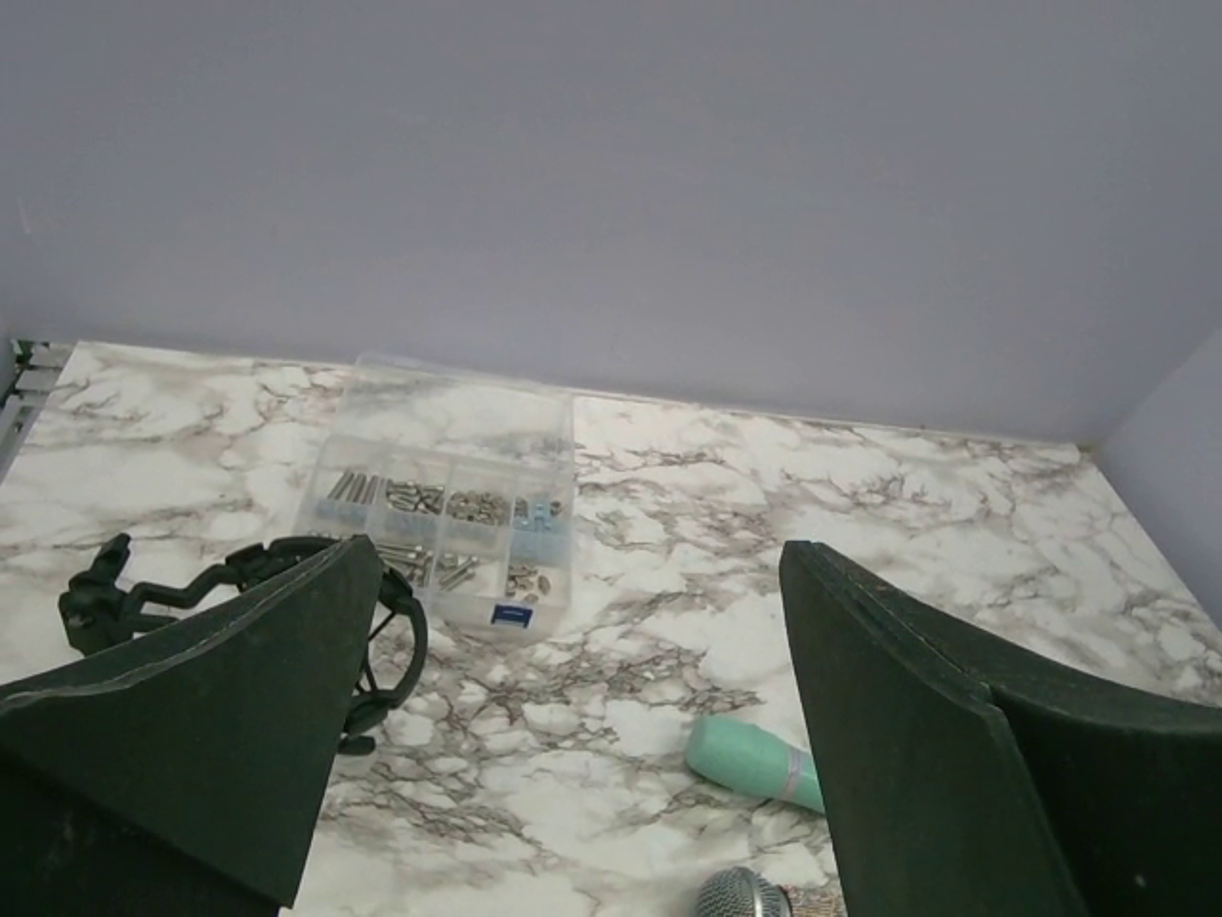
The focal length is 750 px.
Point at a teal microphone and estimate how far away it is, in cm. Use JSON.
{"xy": [739, 755], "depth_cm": 49.0}
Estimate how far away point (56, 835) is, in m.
0.063
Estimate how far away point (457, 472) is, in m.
0.634
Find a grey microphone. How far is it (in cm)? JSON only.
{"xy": [745, 883], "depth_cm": 42.9}
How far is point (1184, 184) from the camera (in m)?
0.681
